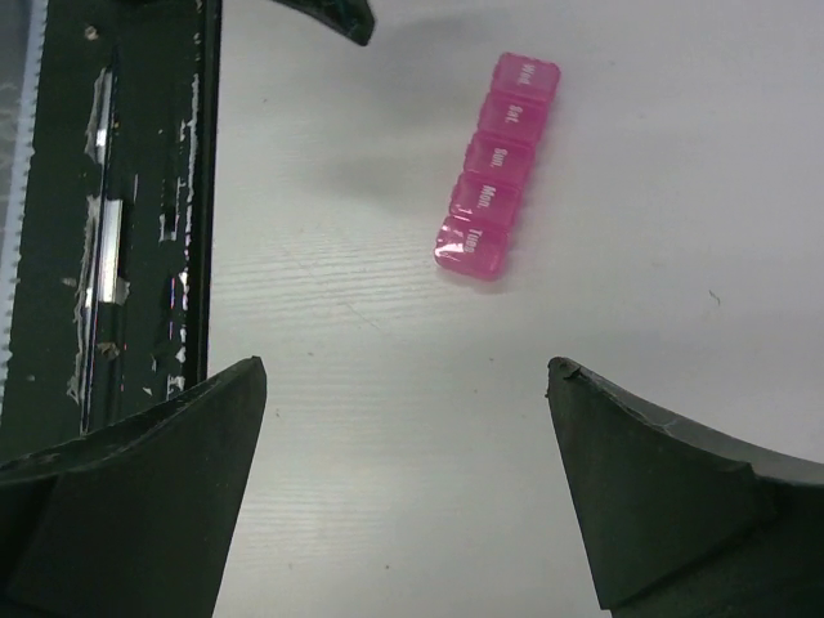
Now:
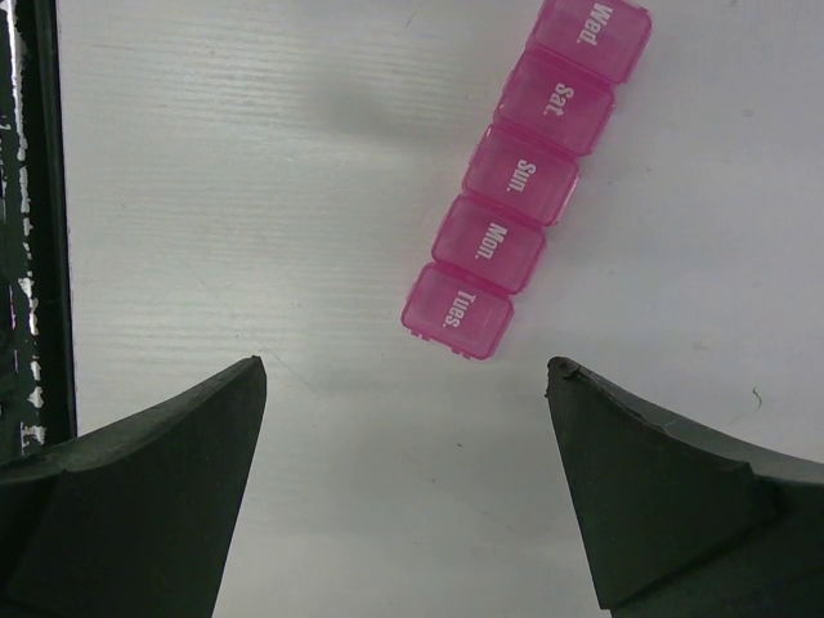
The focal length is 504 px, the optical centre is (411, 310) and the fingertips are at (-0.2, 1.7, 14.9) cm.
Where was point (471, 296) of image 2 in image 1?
[479, 231]
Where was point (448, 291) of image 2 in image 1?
[463, 231]
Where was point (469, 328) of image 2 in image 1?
[481, 253]
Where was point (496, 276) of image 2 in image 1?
[493, 218]
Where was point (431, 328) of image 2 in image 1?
[456, 256]
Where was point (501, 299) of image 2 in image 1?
[499, 232]
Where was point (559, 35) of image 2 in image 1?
[506, 82]
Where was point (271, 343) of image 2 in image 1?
[346, 298]
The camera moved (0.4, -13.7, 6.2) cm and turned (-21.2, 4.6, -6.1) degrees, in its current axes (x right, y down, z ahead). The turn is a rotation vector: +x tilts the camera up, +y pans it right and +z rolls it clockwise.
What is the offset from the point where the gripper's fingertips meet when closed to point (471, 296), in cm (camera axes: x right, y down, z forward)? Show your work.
Match in image 1: (479, 231)
Lens distortion: small
Corrected for the turn = (479, 231) rotated by (21.2, -4.6, 6.1) degrees = (464, 27)
Disparity in y = 27 − 296 = -269 px
Pixels from centre = 27 − 310 = -283 px
Depth = (focal length × move down − pixels from centre × move ahead) / disparity = (504 × (-13.7) − (-283) × 6.2) / (-269) = (-6904.8 − (-1754.6)) / (-269) = -5150.2 / (-269) = 19.1 cm
Right of the camera = (x − centre x) × depth / focal length = (471 − 411) × 19.1 / 504 = 2.3 cm
Down from the camera = (y − centre y) × depth / focal length = (296 − 310) × 19.1 / 504 = -0.5 cm
From the fingertips = (right, down, depth) − fingertips = (2.3, -0.5, 19.1) − (-0.2, 1.7, 14.9) = (2.5, -2.2, 4.2) cm
If I closed now, would that point be between the fingertips? no
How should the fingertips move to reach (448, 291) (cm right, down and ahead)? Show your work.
Match in image 1: (463, 231)
Lens distortion: small
Corrected for the turn = (463, 231) rotated by (21.2, -4.6, 6.1) degrees = (446, 24)
Disparity in y = 24 − 291 = -267 px
Pixels from centre = 24 − 310 = -286 px
Depth = (focal length × move down − pixels from centre × move ahead) / disparity = (504 × (-13.7) − (-286) × 6.2) / (-267) = (-6904.8 − (-1773.2)) / (-267) = -5131.6 / (-267) = 19.2 cm
Right of the camera = (x − centre x) × depth / focal length = (448 − 411) × 19.2 / 504 = 1.4 cm
Down from the camera = (y − centre y) × depth / focal length = (291 − 310) × 19.2 / 504 = -0.7 cm
From the fingertips = (right, down, depth) − fingertips = (1.4, -0.7, 19.2) − (-0.2, 1.7, 14.9) = (1.6, -2.4, 4.3) cm
If I closed now, would that point be between the fingertips? no
